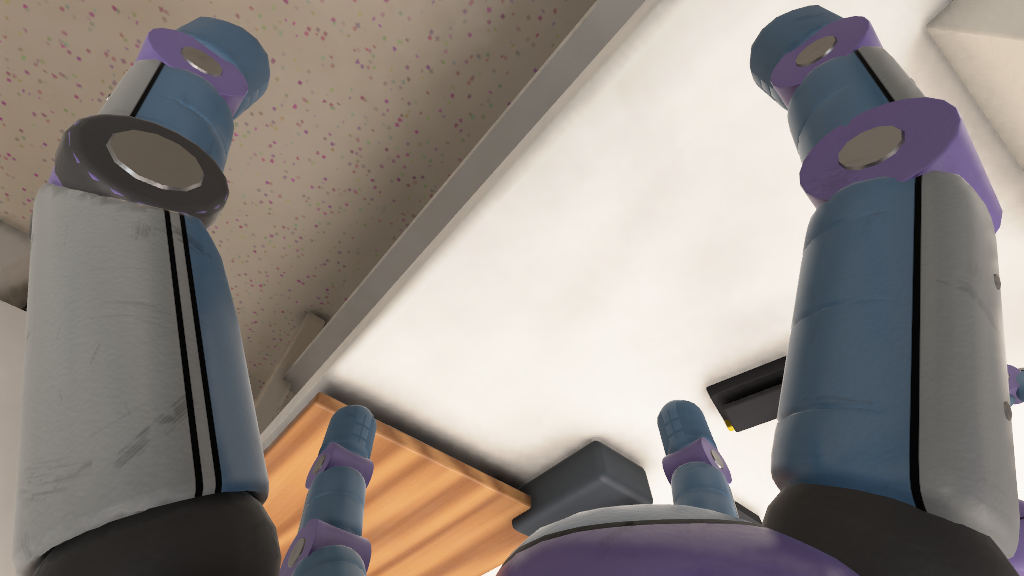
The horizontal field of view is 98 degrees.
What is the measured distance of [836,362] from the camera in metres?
0.056

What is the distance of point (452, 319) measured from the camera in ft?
1.173

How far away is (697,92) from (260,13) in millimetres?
948

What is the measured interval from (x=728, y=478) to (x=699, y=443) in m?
0.017

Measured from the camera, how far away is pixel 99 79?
93.5 cm

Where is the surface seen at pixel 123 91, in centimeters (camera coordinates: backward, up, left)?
(-8.1, 3.6, 7.0)

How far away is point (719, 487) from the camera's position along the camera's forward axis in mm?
168

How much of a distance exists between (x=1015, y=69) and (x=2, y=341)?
164.4 centimetres

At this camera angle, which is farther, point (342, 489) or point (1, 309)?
point (1, 309)

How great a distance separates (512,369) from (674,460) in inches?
8.36

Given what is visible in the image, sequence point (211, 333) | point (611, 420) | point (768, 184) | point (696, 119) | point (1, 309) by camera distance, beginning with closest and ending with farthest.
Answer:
point (211, 333), point (696, 119), point (768, 184), point (611, 420), point (1, 309)

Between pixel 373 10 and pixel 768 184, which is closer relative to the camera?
pixel 768 184

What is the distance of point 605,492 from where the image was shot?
16.57 inches

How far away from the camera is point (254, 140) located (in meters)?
1.009

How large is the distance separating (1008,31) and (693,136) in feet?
0.446

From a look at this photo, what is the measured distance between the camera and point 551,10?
0.868 m

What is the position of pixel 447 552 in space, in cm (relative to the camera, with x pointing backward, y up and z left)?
(-50.7, -29.9, 7.3)

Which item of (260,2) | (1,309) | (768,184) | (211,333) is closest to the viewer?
(211,333)

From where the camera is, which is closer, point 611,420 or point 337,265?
point 611,420

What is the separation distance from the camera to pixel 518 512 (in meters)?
0.459

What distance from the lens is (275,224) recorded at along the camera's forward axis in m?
1.129

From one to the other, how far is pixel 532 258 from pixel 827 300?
26.6 centimetres

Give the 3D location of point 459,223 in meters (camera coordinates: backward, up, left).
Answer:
(-0.318, 0.046, 0.037)
